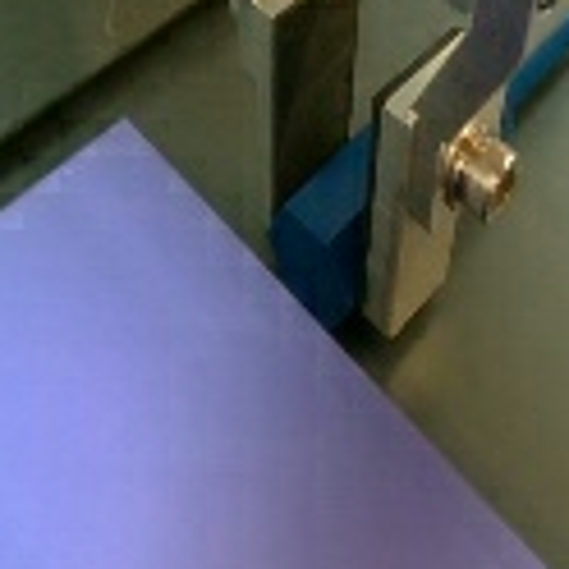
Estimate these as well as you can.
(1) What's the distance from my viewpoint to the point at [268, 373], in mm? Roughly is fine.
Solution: 76 mm.
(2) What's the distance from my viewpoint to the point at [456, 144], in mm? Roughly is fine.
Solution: 119 mm.
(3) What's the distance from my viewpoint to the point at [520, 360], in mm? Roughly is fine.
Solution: 142 mm.
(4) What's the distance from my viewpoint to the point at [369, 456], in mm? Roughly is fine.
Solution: 71 mm.
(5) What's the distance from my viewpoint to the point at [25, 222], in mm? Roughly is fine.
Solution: 90 mm.
